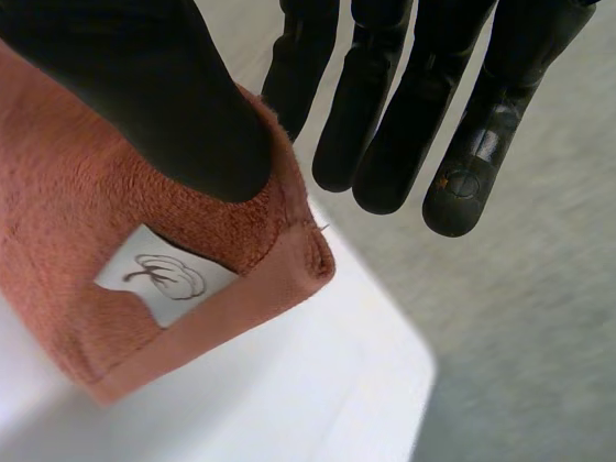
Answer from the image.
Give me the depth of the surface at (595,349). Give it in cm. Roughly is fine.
About 69 cm.
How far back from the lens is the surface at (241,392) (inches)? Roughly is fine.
About 19 in.
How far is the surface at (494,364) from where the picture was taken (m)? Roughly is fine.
About 0.77 m.
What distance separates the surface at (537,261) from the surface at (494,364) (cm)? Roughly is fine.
About 21 cm.
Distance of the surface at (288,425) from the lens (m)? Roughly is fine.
About 0.49 m.
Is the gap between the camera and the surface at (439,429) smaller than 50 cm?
No.
